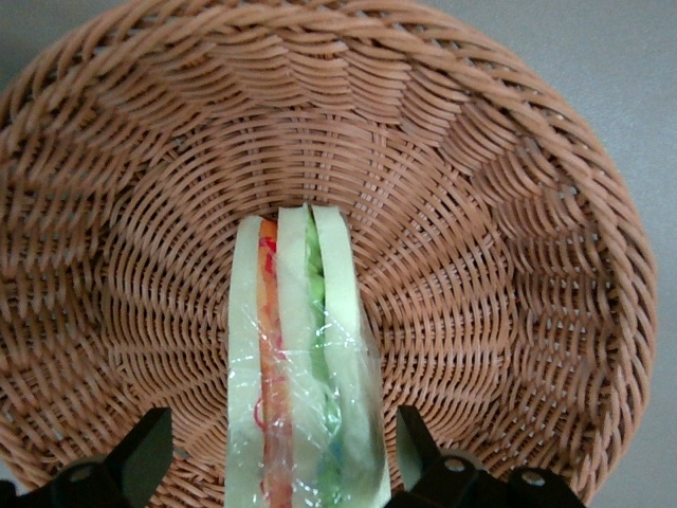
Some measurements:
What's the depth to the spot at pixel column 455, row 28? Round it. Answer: 13 centimetres
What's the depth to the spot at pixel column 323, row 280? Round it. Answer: 16 centimetres
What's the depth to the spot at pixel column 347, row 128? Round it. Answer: 18 centimetres
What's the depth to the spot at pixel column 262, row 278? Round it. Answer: 16 centimetres
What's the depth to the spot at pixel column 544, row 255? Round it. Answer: 17 centimetres
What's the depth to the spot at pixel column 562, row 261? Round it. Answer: 17 centimetres
